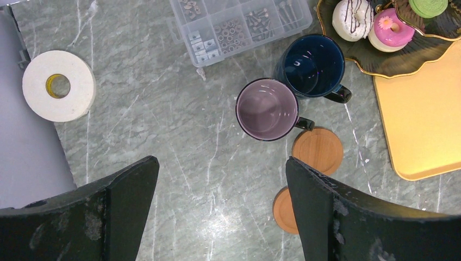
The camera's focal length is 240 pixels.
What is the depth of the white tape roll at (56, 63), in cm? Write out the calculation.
True span ≈ 12.2 cm
Opposite edges: (23, 86), (95, 86)
Span in the image = 95 - 23 = 72 px
Distance = focal length * true span / span in the image = 240 * 12.2 / 72 = 40.7 cm
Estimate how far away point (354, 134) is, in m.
0.420
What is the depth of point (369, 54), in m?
0.396
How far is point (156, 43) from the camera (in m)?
0.406
